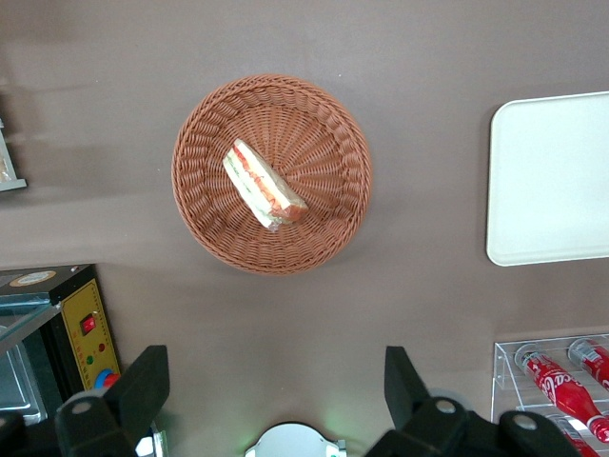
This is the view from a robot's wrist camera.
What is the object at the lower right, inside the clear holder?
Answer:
It is a group of red bottles with white lettering on them.
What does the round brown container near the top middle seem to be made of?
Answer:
Woven wicker or rattan
Are the camera and the sandwich at pixel [264, 187] less than 21 cm apart?
Answer:
No
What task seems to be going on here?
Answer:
The robot seems to be handling food, either placing a sandwich in a basket or getting ready to pick it up.
